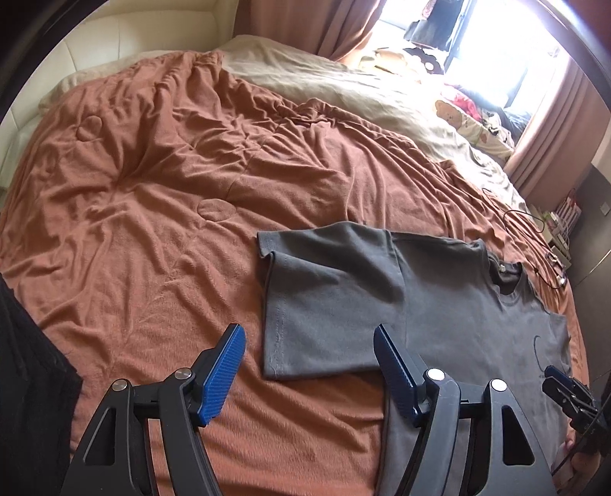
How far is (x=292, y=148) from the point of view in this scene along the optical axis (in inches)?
16.18

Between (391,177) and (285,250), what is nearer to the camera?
(285,250)

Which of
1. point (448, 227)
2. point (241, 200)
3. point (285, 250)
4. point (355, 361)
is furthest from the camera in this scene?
point (448, 227)

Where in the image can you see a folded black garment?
(27, 381)

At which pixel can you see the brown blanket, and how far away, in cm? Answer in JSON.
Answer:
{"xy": [152, 190], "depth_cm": 29.6}

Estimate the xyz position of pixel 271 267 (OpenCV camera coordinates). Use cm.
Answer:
(-3.7, 0.3, 24.6)

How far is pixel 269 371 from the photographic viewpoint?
0.627ft

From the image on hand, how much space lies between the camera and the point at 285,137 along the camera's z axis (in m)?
0.44

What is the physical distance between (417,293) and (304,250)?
0.16 meters

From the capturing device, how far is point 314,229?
12.24 inches

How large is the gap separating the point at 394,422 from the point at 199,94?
670 millimetres

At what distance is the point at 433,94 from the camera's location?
0.95 metres

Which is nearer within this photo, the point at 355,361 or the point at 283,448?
the point at 283,448

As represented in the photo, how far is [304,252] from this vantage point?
28.2cm

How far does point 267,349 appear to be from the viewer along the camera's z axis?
0.662 ft

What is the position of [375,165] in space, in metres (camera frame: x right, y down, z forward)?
(0.142, -0.204, 0.437)

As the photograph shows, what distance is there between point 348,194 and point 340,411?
0.30m

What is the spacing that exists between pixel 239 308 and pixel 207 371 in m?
0.16

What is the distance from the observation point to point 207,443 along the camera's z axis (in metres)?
0.14
